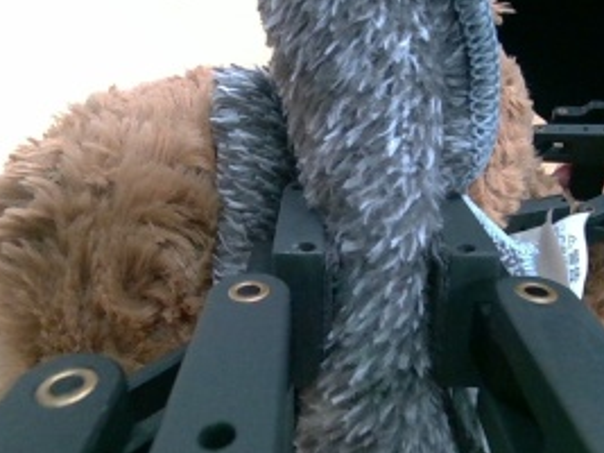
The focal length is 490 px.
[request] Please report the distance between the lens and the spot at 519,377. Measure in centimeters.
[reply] 6.3 centimeters.
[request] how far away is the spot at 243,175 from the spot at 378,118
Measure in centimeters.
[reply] About 4.2 centimeters.
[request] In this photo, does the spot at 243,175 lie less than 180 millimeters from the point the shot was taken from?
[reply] yes
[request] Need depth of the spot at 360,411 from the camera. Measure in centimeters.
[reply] 8.1 centimeters.
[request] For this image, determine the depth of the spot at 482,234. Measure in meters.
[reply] It's roughly 0.085 meters from the lens.
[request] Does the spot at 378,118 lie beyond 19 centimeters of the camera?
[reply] no
